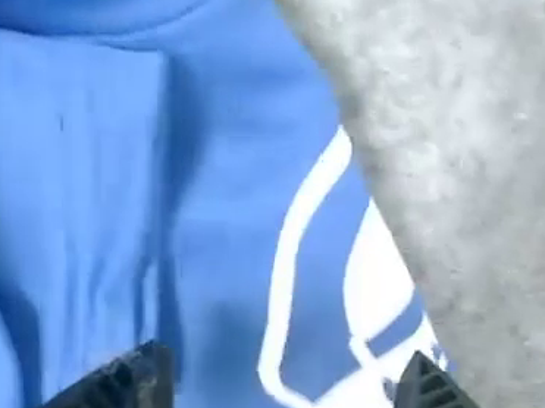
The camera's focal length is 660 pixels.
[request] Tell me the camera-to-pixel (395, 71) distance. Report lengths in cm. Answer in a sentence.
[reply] Pixel (395, 71) lies at roughly 14.3 cm from the camera.
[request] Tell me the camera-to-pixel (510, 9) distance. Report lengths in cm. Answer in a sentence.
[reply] Pixel (510, 9) lies at roughly 14.2 cm from the camera.
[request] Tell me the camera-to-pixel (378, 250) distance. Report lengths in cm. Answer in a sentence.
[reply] Pixel (378, 250) lies at roughly 15.1 cm from the camera.
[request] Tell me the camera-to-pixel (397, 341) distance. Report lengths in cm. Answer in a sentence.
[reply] Pixel (397, 341) lies at roughly 15.6 cm from the camera.
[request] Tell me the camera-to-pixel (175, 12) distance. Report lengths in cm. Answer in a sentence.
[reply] Pixel (175, 12) lies at roughly 12.8 cm from the camera.
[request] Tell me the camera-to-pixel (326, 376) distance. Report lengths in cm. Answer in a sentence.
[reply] Pixel (326, 376) lies at roughly 15.8 cm from the camera.
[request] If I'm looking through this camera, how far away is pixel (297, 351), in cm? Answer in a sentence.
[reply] The depth of pixel (297, 351) is 15.4 cm.
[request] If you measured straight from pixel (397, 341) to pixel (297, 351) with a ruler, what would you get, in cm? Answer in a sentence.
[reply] The direct distance between pixel (397, 341) and pixel (297, 351) works out to 2.3 cm.
